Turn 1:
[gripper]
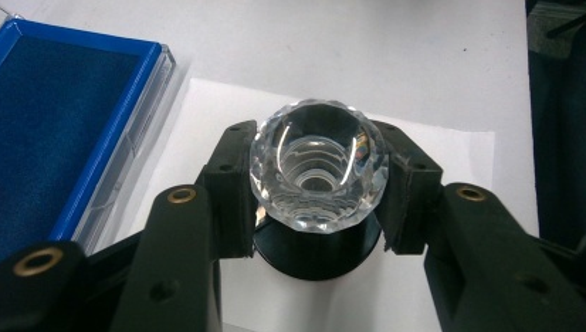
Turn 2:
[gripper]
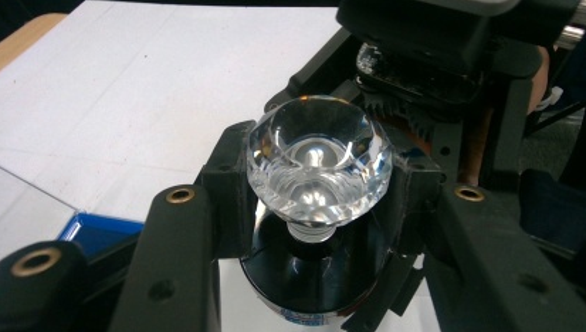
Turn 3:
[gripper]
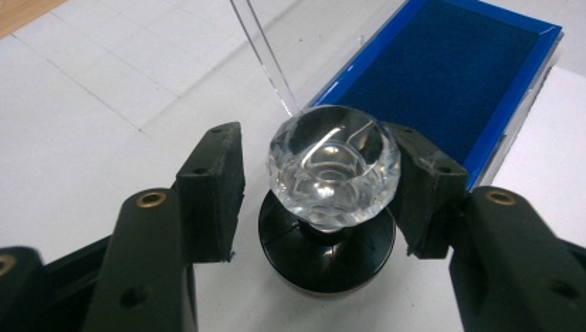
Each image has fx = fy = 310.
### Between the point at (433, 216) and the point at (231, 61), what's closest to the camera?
point at (433, 216)

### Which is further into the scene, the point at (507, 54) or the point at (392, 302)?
point at (507, 54)

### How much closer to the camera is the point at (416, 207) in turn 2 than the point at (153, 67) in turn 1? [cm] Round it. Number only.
7

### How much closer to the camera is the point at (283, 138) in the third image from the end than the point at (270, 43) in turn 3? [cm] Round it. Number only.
11

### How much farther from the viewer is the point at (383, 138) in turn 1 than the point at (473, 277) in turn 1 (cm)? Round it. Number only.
3

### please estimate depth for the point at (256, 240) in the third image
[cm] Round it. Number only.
14

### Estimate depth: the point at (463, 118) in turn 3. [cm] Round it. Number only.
15

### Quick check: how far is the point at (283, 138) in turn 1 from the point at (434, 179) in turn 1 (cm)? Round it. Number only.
4

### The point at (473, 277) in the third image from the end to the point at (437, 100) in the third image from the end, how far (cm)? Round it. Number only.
12

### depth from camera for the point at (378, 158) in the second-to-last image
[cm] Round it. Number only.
8

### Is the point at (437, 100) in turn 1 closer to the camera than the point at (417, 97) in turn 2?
No

